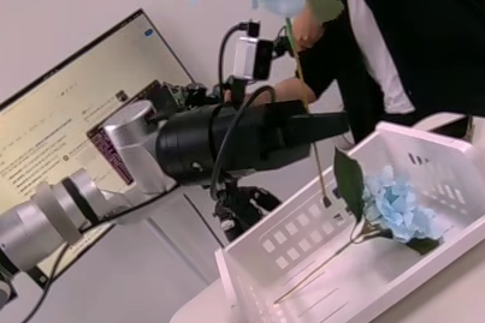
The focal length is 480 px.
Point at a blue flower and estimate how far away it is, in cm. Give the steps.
Position in the image: (384, 201)
Edges: (376, 229), (415, 196)
Apparent size = √((415 - 376)² + (229 - 196)²) = 51 px
True size ≈ 7.0 cm
Distance = focal length × true size / apparent size = 480 × 7.0 / 51 = 65.9 cm
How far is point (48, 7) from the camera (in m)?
2.15
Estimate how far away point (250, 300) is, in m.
0.72
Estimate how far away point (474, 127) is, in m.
0.84
